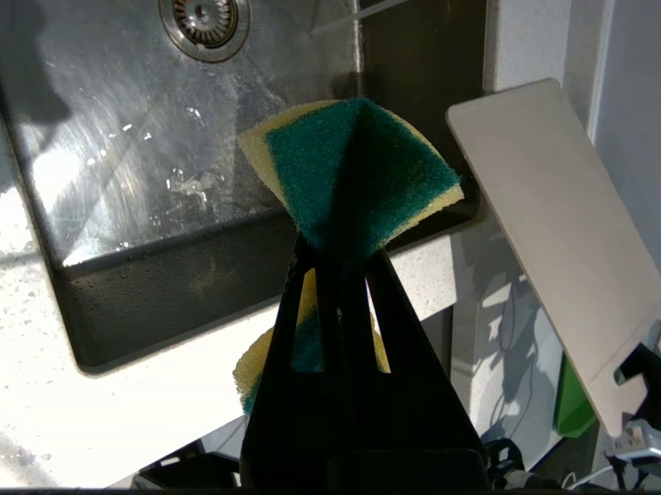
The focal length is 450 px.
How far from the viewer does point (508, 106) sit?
49.1 cm

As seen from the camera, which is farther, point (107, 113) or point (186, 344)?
point (107, 113)

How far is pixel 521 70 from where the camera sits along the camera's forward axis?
552 millimetres

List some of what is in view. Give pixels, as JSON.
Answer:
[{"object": "sponge", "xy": [351, 172]}]

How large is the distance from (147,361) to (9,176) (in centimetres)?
16.4

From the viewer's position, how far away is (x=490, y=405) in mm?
730

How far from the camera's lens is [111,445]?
334mm

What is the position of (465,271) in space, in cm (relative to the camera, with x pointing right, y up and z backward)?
(17.1, -3.1, -58.2)

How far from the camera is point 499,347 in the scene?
69.9cm

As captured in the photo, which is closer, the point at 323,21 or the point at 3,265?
the point at 3,265

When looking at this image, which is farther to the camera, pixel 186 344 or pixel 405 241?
pixel 405 241

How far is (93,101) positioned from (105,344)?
28.0 centimetres

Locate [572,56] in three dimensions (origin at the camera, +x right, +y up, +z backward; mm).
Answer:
(316, 252, -610)

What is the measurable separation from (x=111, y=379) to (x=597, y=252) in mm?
505

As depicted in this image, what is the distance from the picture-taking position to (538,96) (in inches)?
20.55

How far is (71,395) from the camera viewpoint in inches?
11.97

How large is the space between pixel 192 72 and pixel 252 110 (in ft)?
0.300

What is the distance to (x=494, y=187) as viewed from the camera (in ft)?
1.469
